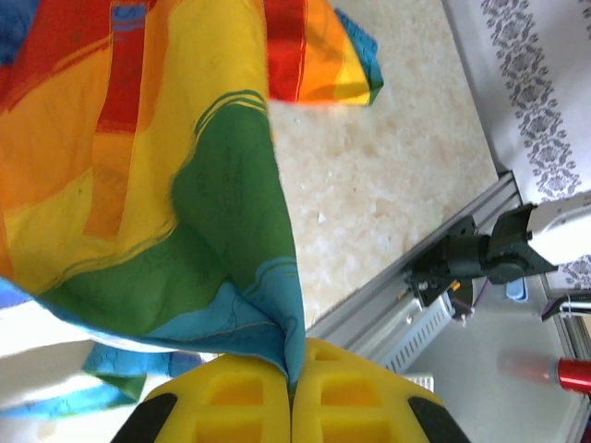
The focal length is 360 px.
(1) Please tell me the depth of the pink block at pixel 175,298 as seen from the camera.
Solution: I'd need a view that shows the pink block, and this one doesn't.
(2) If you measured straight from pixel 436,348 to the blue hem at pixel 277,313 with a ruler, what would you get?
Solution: Straight line: 508 millimetres.
